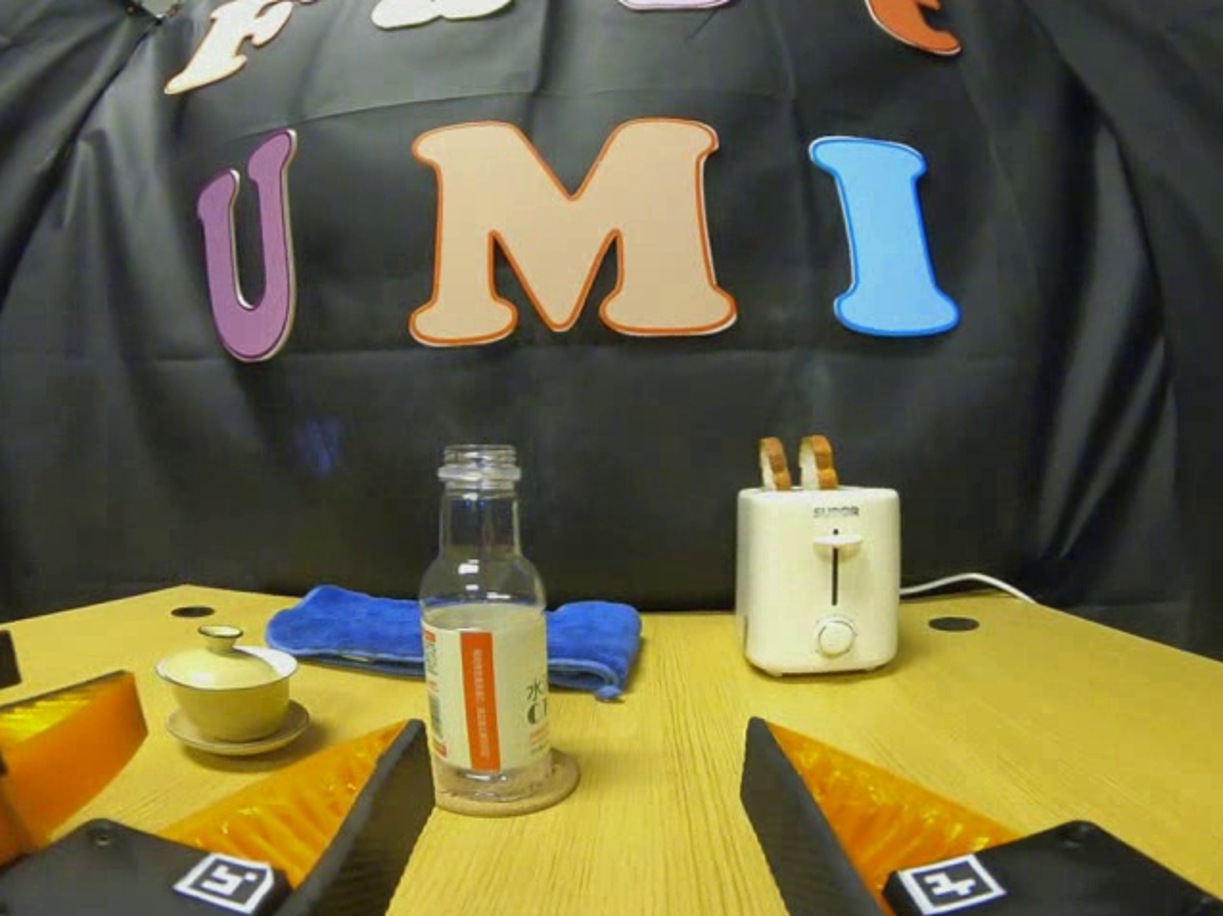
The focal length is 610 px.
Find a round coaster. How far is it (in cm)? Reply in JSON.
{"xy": [560, 786], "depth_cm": 30.3}
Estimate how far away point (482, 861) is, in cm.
22.9
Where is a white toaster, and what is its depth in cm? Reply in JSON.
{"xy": [821, 577], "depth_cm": 47.8}
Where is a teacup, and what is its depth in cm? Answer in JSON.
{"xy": [229, 688], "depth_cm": 28.8}
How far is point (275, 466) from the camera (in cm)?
73.2
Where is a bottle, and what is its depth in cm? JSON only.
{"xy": [485, 635], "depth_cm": 27.9}
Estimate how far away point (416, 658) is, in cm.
49.8
